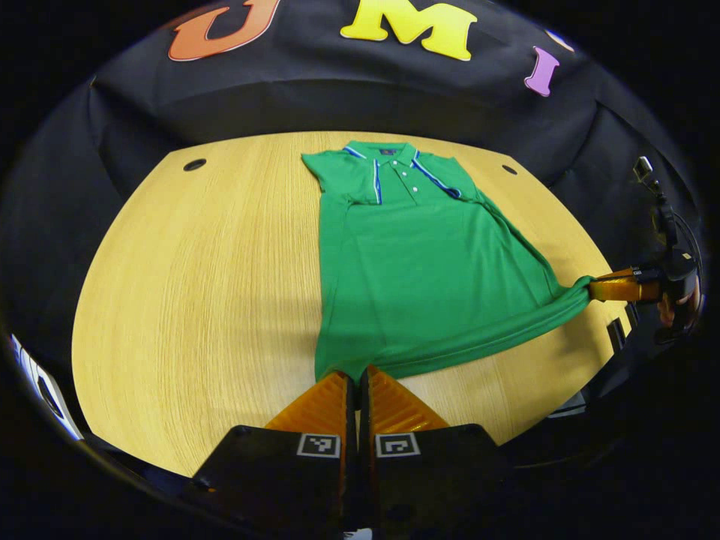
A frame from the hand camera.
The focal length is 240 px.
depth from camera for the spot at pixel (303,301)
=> 9.1 in
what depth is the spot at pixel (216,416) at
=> 5.7 in
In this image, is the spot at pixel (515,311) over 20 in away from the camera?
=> no
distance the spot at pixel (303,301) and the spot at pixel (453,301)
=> 6.3 in
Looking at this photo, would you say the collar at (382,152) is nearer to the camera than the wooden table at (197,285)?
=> no
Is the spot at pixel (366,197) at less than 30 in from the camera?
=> yes
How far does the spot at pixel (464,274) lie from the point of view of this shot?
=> 10.7 in
